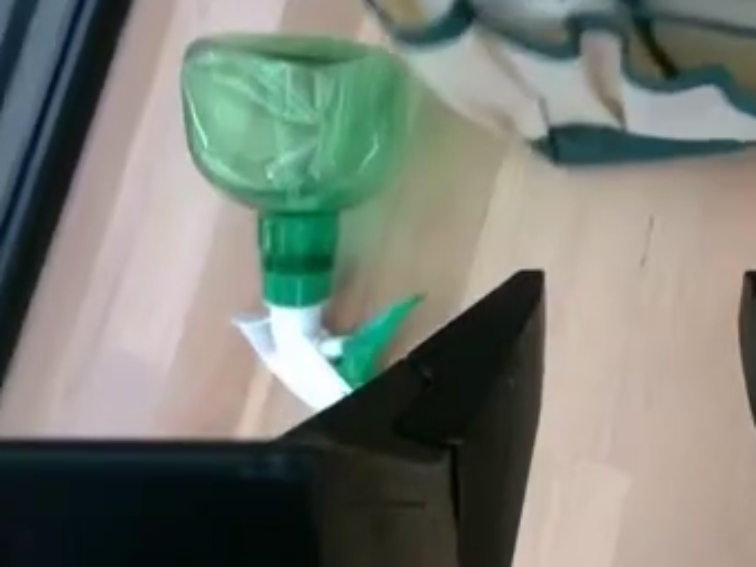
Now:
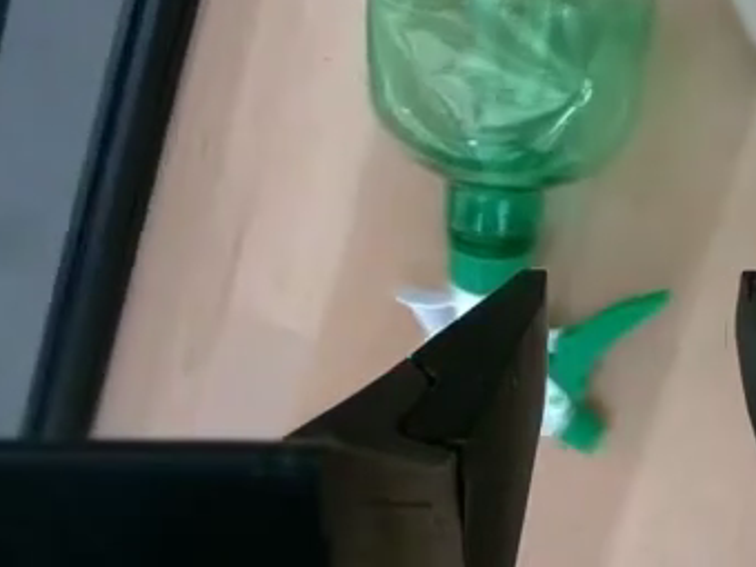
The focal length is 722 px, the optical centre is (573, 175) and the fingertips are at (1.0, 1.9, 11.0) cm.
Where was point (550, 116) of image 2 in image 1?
[319, 155]
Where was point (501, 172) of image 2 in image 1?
[292, 198]
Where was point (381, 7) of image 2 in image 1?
[192, 79]
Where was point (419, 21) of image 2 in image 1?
[221, 89]
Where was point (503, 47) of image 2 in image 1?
[285, 105]
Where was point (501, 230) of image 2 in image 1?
[300, 250]
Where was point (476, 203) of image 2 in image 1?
[279, 230]
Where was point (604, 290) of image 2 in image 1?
[389, 300]
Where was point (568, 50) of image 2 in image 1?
[329, 107]
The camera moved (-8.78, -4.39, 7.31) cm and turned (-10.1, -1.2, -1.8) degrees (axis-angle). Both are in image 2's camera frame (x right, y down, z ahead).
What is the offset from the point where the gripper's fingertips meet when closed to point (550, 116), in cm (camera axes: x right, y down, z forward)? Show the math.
In image 1: (319, 155)
Lens distortion: small
Corrected for the turn = (319, 155) rotated by (10.1, 1.2, 1.8) degrees = (333, 18)
Disparity in x = 333 - 550 = -217 px
Pixels from centre = 333 - 573 = -240 px
Depth = (focal length * move right - pixels from centre * move ahead) / disparity = (722 * (-8.78) - (-240) * 7.31) / (-217) = (-6339.16 - (-1754.4)) / (-217) = -4584.76 / (-217) = 21.1 cm
Right of the camera = (x - centre x) * depth / focal length = (550 - 573) * 21.1 / 722 = -0.7 cm
Down from the camera = (y - centre y) * depth / focal length = (116 - 175) * 21.1 / 722 = -1.7 cm
Offset = (right, down, depth) - fingertips = (-0.7, -1.7, 21.1) - (1.0, 1.9, 11.0) = (-1.7, -3.6, 10.1) cm
Is that point where the fingertips would close? no
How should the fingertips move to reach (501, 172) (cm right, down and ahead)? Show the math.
In image 1: (292, 198)
Lens distortion: small
Corrected for the turn = (292, 198) rotated by (10.1, 1.2, 1.8) degrees = (308, 62)
Disparity in x = 308 - 501 = -193 px
Pixels from centre = 308 - 573 = -265 px
Depth = (focal length * move right - pixels from centre * move ahead) / disparity = (722 * (-8.78) - (-265) * 7.31) / (-193) = (-6339.16 - (-1937.15)) / (-193) = -4402.01 / (-193) = 22.8 cm
Right of the camera = (x - centre x) * depth / focal length = (501 - 573) * 22.8 / 722 = -2.3 cm
Down from the camera = (y - centre y) * depth / focal length = (172 - 175) * 22.8 / 722 = -0.1 cm
Offset = (right, down, depth) - fingertips = (-2.3, -0.1, 22.8) - (1.0, 1.9, 11.0) = (-3.3, -2.0, 11.8) cm
Is that point where the fingertips would close? no
